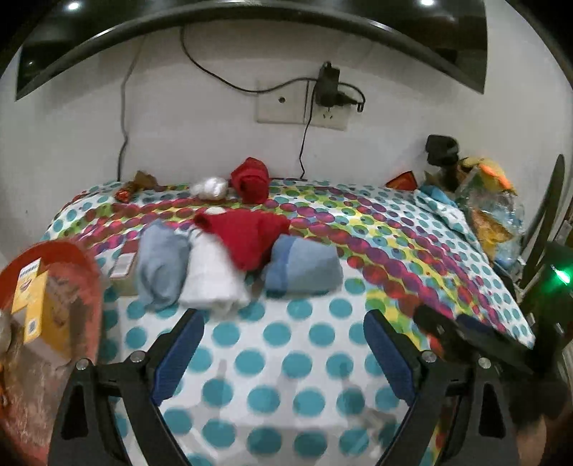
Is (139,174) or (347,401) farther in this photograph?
(139,174)

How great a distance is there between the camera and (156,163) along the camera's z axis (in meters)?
0.359

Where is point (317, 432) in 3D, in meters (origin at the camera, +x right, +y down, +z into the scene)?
(0.025, 0.134, 0.116)

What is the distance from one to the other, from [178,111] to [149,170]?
0.434ft

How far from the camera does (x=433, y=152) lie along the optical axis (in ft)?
1.189

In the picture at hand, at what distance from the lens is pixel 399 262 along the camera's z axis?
264 mm

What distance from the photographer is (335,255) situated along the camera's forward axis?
191mm

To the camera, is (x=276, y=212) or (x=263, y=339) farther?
(x=276, y=212)

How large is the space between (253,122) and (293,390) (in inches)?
15.35

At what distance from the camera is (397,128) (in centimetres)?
36.5

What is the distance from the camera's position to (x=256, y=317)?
0.634ft

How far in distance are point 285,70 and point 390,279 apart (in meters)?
0.360

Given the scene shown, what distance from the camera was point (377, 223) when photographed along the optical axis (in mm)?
332

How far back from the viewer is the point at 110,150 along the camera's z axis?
1.018 feet

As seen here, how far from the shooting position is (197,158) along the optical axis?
37.0cm

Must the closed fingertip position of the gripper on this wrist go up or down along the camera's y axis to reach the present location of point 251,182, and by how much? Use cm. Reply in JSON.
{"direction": "up", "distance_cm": 13.0}

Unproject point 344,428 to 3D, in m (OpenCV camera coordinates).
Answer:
(0.046, 0.135, 0.118)

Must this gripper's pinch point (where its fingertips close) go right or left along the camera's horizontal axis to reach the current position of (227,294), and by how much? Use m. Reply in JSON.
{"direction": "left", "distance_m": 0.043}

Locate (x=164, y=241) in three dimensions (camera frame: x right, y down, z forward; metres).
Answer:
(-0.115, -0.005, 0.194)

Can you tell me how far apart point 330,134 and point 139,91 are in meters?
0.372

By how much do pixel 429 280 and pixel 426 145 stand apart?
32.4cm

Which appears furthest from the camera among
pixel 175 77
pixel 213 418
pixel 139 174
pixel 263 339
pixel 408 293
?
pixel 139 174

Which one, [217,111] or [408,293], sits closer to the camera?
[408,293]

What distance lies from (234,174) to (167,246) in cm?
19.3

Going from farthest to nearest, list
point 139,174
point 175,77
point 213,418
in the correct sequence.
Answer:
point 139,174
point 175,77
point 213,418

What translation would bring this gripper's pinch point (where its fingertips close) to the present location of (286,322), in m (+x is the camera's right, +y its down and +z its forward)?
(0.003, 0.033, 0.062)

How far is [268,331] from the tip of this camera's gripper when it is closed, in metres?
0.067
